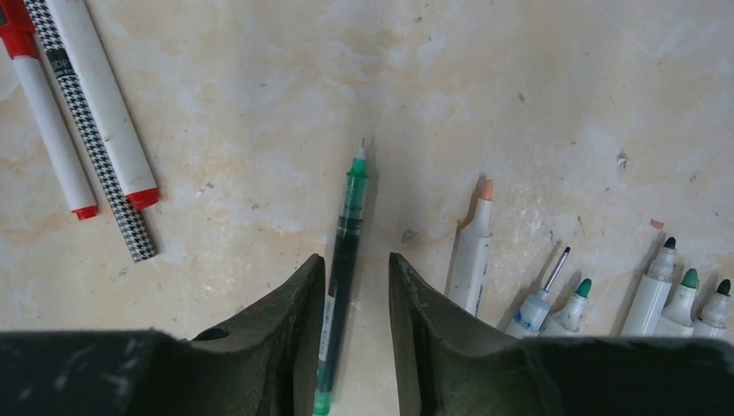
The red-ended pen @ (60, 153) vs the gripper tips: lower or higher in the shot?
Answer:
higher
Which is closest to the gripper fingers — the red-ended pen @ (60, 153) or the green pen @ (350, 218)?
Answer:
green pen
